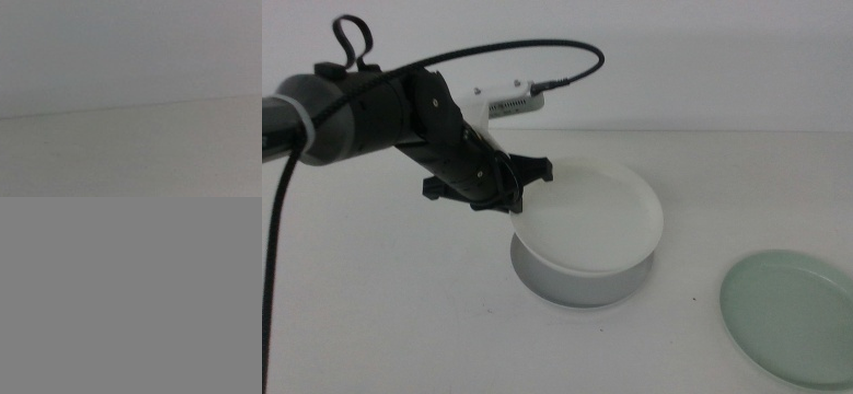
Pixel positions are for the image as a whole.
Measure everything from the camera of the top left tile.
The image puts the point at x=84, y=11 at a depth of 0.617 metres.
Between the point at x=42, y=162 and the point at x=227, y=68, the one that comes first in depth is the point at x=42, y=162.
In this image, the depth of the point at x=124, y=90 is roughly 0.656 metres.
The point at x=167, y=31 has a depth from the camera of 0.634 metres.
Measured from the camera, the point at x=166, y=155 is 0.561 metres away.
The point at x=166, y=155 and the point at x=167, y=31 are 0.142 metres apart.
